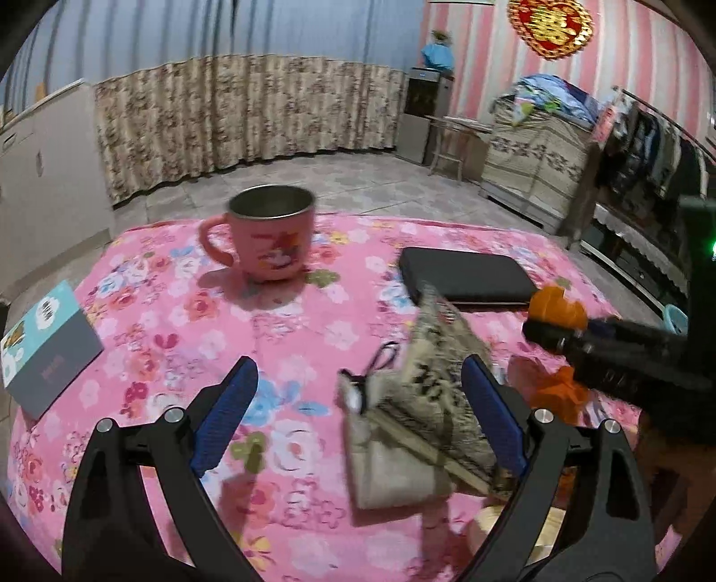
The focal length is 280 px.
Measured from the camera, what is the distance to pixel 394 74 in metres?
2.185

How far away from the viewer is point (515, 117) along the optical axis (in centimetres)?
149.5

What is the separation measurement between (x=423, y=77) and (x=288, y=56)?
127.9 centimetres

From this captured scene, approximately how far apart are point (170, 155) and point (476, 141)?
2565 millimetres

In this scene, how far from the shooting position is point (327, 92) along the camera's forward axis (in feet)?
6.579

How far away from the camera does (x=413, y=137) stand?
2.458 meters

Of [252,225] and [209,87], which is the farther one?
[209,87]

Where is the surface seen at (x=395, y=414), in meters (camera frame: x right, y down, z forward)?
(0.016, 0.057, 0.113)

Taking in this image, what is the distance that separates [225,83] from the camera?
140.1cm

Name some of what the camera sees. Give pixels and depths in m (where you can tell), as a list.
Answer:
- pink mug (269, 233): 0.197 m
- teal-and-grey card (45, 345)
- printed paper snack wrapper (430, 372): 0.132 m
- peel (557, 307): 0.153 m

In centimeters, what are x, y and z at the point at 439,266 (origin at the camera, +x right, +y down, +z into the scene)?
(8.0, -1.9, 26.5)

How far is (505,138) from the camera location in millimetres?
1665

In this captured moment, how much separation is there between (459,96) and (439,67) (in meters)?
0.363

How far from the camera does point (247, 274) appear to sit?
0.244m

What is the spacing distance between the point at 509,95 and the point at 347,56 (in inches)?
55.86

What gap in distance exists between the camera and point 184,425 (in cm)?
6.2

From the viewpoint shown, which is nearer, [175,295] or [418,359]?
[418,359]

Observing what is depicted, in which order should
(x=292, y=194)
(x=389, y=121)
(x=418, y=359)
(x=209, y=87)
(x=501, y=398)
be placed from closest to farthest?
1. (x=501, y=398)
2. (x=418, y=359)
3. (x=292, y=194)
4. (x=209, y=87)
5. (x=389, y=121)
